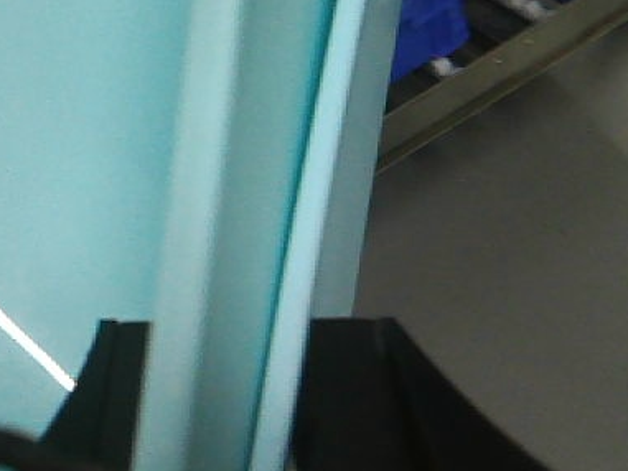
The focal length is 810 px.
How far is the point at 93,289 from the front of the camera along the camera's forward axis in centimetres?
19.7

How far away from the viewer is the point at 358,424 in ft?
0.315

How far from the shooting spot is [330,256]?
136 millimetres

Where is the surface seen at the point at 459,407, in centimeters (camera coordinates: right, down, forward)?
(1.6, 1.9, 9.3)

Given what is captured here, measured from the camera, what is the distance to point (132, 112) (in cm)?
19.1

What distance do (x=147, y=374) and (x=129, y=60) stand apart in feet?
0.365

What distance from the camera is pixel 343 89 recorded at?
11.1 centimetres

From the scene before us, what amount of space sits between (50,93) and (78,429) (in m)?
0.124

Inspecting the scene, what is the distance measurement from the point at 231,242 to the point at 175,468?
28 mm

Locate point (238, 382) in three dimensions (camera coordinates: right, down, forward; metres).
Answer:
(-0.009, 0.018, 0.102)

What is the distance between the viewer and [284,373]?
10.3cm

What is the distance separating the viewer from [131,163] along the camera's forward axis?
193mm

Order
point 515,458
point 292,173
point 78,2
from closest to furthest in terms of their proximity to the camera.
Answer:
point 515,458 < point 292,173 < point 78,2

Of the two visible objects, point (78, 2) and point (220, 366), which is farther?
point (78, 2)

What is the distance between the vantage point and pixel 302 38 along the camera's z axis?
0.105m

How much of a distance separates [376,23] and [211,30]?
0.166ft

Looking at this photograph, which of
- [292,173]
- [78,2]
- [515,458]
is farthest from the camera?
[78,2]

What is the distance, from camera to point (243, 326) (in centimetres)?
10.4

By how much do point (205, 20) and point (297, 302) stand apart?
0.040m

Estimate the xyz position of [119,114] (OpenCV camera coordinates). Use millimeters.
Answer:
(-47, -29, 192)

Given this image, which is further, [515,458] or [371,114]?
[371,114]

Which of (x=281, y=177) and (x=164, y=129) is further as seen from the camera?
(x=164, y=129)

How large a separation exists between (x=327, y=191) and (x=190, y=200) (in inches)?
0.77
